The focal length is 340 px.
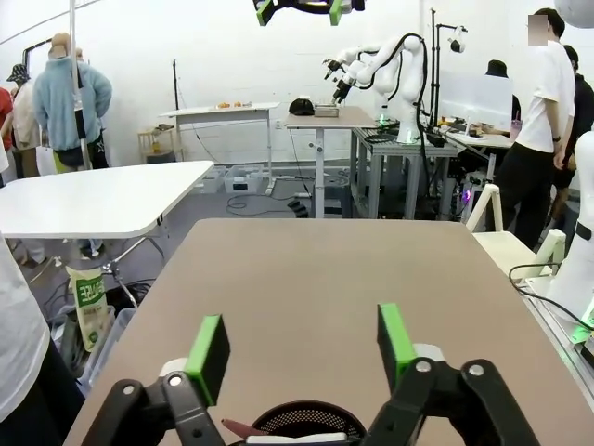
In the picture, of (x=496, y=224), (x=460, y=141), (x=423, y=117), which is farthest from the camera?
(x=423, y=117)

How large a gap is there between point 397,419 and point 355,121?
7.554 feet

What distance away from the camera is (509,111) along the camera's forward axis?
1.893m

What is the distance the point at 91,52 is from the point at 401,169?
391.7cm

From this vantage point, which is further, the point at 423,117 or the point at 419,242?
the point at 423,117

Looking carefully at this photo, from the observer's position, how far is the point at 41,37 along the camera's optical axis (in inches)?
122.01

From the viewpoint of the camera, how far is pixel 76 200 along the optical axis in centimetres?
88.8

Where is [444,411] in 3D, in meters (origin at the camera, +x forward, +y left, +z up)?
(0.095, -0.049, -0.062)

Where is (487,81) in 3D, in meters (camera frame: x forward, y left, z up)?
(1.941, -1.320, 1.031)

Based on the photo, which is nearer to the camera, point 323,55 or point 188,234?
point 188,234

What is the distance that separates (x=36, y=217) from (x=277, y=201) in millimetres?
2725

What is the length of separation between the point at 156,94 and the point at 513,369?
4.203m

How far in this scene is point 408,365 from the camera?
0.344 ft

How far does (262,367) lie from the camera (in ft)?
1.208

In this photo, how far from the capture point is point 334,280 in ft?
1.717

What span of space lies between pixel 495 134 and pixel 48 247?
3.812m

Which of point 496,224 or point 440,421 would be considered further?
point 496,224

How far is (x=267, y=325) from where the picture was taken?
17.04 inches

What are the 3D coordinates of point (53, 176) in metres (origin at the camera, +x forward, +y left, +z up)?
(1.194, 1.083, 0.233)

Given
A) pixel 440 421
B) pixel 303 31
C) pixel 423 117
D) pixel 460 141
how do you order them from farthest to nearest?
pixel 303 31, pixel 423 117, pixel 460 141, pixel 440 421

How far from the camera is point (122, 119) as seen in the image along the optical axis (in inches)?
146.34

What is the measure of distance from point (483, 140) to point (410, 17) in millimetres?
2123

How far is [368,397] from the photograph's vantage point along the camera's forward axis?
32.5 cm
